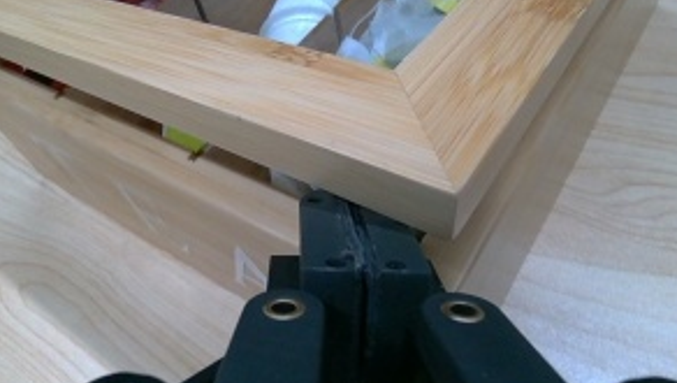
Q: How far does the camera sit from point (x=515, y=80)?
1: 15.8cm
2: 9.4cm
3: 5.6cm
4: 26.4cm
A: 2
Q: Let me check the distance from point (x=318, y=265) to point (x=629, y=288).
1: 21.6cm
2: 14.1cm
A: 2
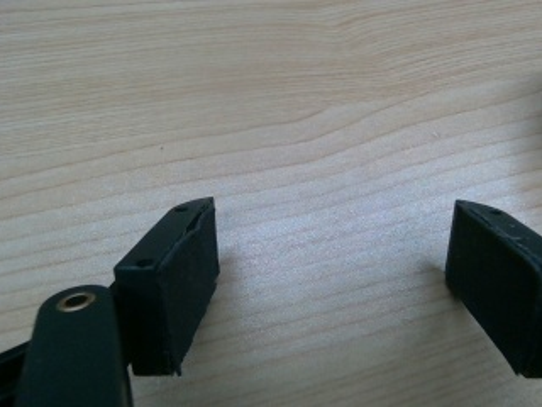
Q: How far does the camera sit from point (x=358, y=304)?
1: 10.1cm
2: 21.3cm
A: 1
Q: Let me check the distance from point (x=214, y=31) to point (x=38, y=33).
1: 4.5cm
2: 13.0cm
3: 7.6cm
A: 3
